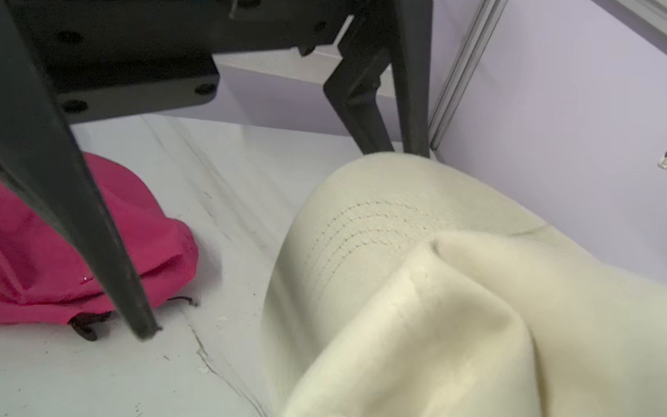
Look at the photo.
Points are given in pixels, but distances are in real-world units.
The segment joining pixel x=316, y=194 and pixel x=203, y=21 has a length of 6 cm.
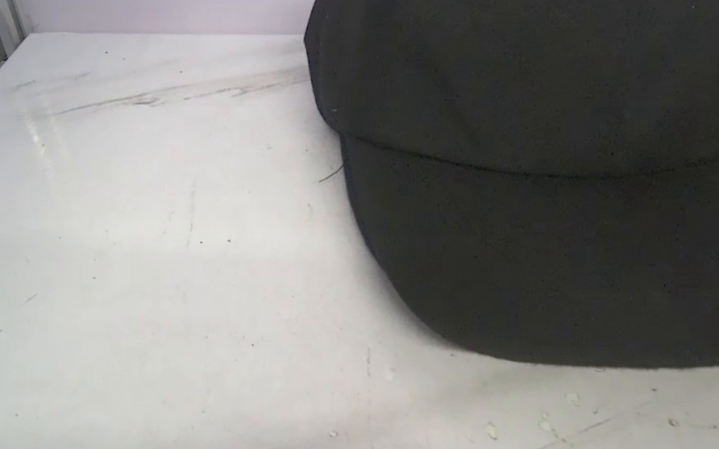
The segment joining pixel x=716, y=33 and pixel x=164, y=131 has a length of 25 cm.
